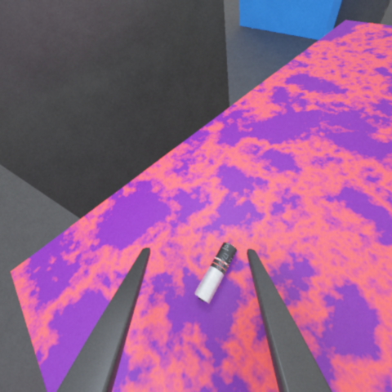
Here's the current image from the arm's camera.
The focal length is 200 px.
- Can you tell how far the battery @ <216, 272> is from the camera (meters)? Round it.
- 0.17 m or so.
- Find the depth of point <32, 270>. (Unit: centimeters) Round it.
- Close to 22 cm.
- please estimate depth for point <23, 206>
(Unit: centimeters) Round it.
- Somewhere near 118 cm.
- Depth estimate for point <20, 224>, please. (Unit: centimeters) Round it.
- Estimated at 111 cm.
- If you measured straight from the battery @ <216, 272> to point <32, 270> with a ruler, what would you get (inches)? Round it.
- roughly 8 in
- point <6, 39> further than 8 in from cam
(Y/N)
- Y
